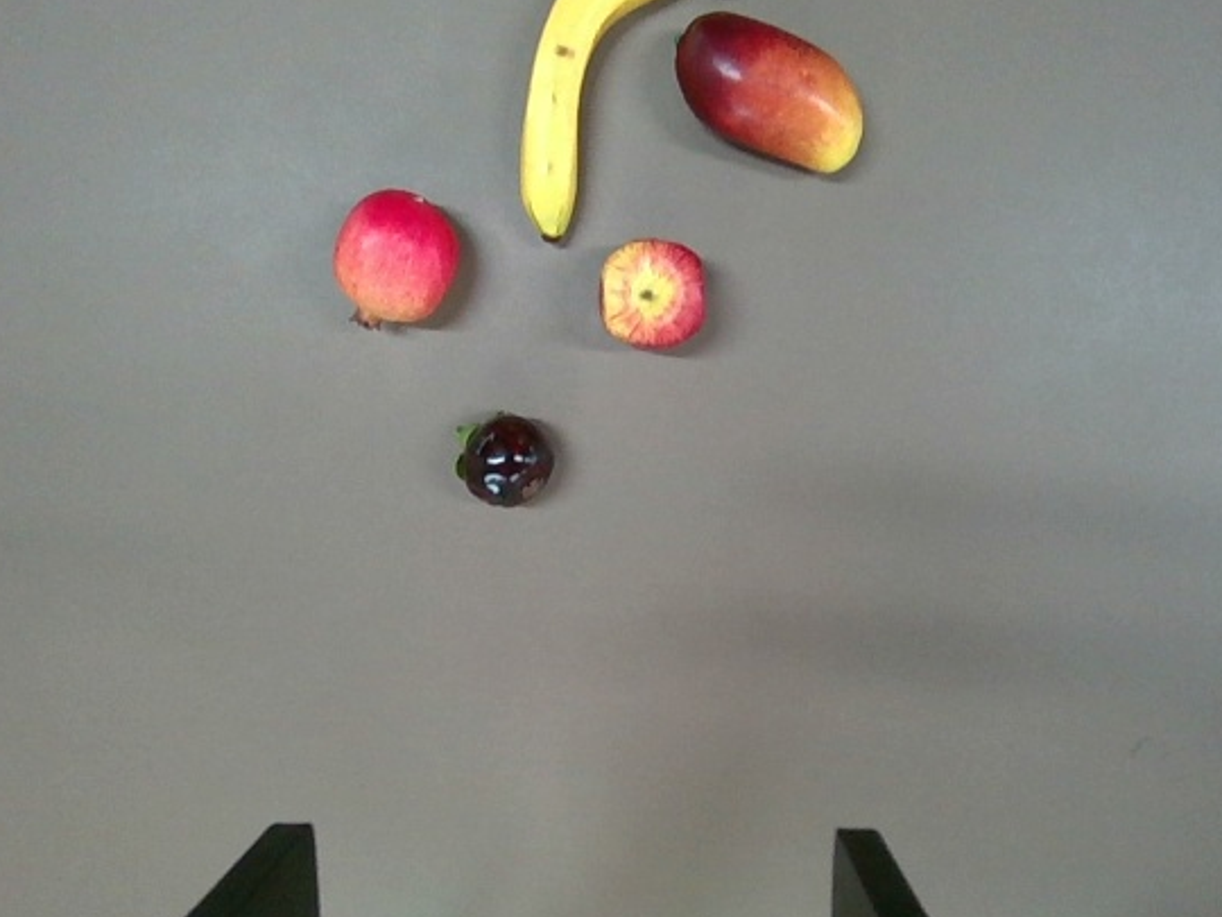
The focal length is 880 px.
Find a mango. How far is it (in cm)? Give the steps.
Position in the image: (770, 91)
Edges: (678, 55), (862, 129)
Size in the image = sqrt((862 - 678)**2 + (129 - 55)**2) = 198 px
Real size ~ 11.8 cm
Distance from the camera = focal length * real size / size in the image = 880 * 11.8 / 198 = 52.4 cm
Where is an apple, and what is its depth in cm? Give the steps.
Position in the image: (650, 290)
Edges: (653, 241), (653, 349)
Size in the image = 349 - 241 = 108 px
Real size ~ 6.3 cm
Distance from the camera = focal length * real size / size in the image = 880 * 6.3 / 108 = 51.3 cm
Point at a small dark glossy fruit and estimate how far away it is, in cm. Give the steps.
Position in the image: (505, 458)
Edges: (473, 494), (539, 428)
Size in the image = sqrt((539 - 473)**2 + (494 - 428)**2) = 93 px
Real size ~ 6.0 cm
Distance from the camera = focal length * real size / size in the image = 880 * 6.0 / 93 = 56.8 cm
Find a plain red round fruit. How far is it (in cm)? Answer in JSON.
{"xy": [399, 254], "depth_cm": 52.3}
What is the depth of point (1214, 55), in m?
0.534
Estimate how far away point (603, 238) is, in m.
0.577
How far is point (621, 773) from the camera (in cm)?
66.6
